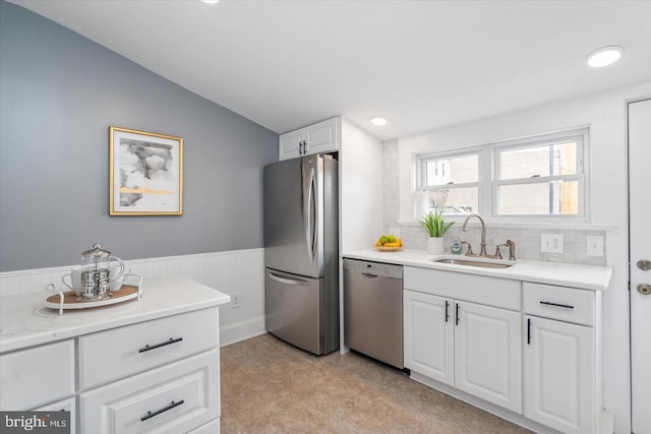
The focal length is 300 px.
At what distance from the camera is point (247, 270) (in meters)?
3.11

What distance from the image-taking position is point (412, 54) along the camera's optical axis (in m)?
1.87

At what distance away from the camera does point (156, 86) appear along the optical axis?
255 cm

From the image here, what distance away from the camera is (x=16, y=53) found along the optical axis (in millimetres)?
1978

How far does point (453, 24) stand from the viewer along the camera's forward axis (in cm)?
160

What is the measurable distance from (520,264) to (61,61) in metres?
3.50

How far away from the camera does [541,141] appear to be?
2268mm

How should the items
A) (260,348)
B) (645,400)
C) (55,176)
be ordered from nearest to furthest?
(645,400) → (55,176) → (260,348)

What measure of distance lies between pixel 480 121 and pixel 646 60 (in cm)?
96

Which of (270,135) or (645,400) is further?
(270,135)

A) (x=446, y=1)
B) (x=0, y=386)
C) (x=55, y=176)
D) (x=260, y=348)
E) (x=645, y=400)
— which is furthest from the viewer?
(x=260, y=348)

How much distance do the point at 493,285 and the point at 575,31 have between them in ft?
4.56

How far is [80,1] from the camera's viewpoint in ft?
6.18

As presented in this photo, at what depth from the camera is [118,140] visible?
2.34m

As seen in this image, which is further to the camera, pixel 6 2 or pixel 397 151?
pixel 397 151

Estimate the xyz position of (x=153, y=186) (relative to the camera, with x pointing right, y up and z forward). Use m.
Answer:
(-1.42, 0.25, 2.50)

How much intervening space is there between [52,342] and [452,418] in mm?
2056

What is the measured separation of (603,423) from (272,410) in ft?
6.46

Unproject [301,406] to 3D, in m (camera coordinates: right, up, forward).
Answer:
(-0.16, -1.24, 1.99)

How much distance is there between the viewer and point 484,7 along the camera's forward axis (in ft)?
4.81

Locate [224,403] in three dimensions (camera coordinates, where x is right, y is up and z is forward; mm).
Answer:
(-672, -1237, 2012)

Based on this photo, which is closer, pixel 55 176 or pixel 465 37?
pixel 465 37

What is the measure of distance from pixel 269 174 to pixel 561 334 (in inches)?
101
